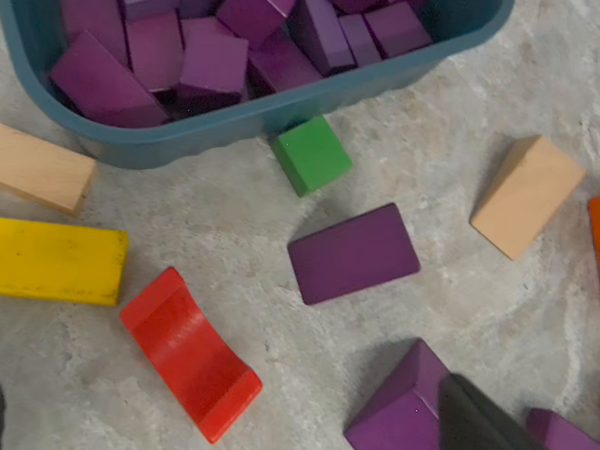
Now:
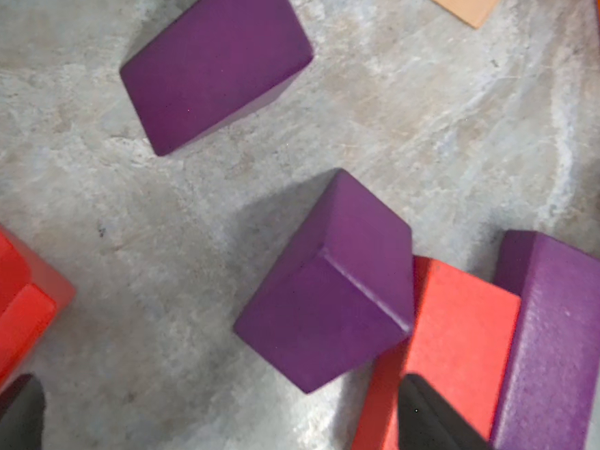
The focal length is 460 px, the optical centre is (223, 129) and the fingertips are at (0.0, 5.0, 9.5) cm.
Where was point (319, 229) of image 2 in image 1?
[409, 377]
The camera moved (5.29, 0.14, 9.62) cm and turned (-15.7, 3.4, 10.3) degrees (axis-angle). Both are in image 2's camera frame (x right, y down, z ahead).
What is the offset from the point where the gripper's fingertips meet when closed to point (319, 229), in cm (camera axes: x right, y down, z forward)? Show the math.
Match in image 1: (409, 377)
Lens distortion: small
Corrected for the turn = (409, 377) rotated by (15.7, -3.4, -10.3) degrees = (389, 200)
Parallax in x = 389 - 319 = 70 px
Pixels from centre = 389 - 223 = 166 px
Depth = (focal length × move right - pixels from centre × move ahead) / parallax = (460 × 5.29 - 166 × 9.62) / 70 = (2433.4 - 1596.92) / 70 = 836.48 / 70 = 11.9 cm
Right of the camera ≈ 2.5 cm
Down from the camera ≈ 2.4 cm
From the fingertips = (right, down, depth) - fingertips = (2.5, 2.4, 11.9) - (0.0, 5.0, 9.5) = (2.5, -2.6, 2.4) cm
Is that point where the fingertips would close? no
